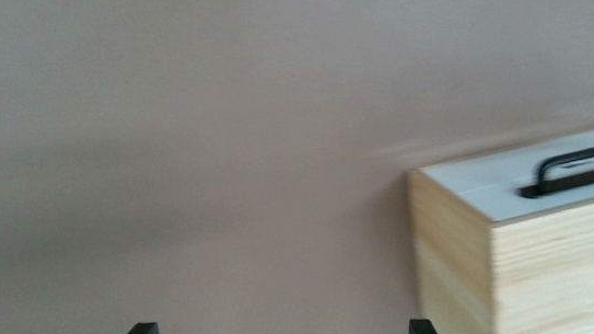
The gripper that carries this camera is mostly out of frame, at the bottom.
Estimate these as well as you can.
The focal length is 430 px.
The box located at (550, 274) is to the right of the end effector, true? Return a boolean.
true

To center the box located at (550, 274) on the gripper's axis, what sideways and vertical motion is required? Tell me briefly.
Go 24.5 centimeters right and 6.4 centimeters down.

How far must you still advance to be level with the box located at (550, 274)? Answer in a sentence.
The forward offset of the box located at (550, 274) from the gripper's fingertips along the tool axis is 24.7 centimeters.

